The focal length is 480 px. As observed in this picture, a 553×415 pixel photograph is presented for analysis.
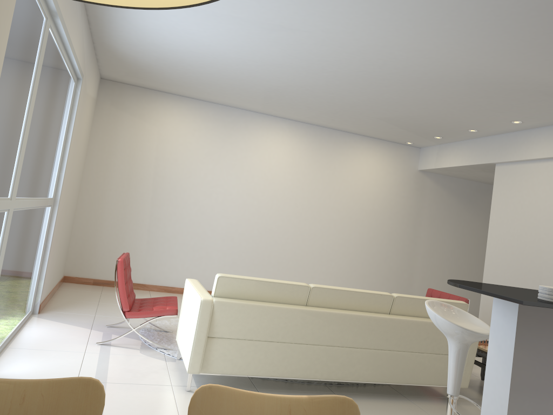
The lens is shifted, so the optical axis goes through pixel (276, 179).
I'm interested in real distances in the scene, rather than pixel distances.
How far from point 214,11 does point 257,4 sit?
0.49 meters

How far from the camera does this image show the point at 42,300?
212 inches

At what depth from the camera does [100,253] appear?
7.41 metres

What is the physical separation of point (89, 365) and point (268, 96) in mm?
4447

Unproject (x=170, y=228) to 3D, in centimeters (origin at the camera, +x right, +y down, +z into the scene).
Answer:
(-171, 80, 774)

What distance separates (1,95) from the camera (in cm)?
272

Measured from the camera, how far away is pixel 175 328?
548 cm

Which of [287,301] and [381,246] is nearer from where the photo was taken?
[287,301]

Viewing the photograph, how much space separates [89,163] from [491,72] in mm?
5741

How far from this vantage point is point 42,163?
170 inches

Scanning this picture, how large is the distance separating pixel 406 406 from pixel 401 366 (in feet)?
1.07

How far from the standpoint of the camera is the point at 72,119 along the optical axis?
5.40m

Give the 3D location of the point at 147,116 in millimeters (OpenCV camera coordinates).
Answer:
(-2081, -1001, 7692)

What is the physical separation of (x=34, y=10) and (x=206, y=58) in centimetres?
276

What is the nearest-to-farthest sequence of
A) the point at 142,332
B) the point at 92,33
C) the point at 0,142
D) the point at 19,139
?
the point at 0,142
the point at 19,139
the point at 142,332
the point at 92,33

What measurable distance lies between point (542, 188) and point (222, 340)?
4.98 meters

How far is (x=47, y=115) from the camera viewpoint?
416 centimetres

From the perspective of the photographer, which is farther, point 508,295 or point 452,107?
point 452,107

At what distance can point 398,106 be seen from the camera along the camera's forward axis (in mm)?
6547

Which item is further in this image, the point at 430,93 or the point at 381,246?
the point at 381,246

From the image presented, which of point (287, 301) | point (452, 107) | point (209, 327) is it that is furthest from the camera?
point (452, 107)

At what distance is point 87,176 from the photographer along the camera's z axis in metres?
7.39

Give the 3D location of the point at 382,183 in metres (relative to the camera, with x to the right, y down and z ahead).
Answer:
(1.98, 0.08, 8.92)
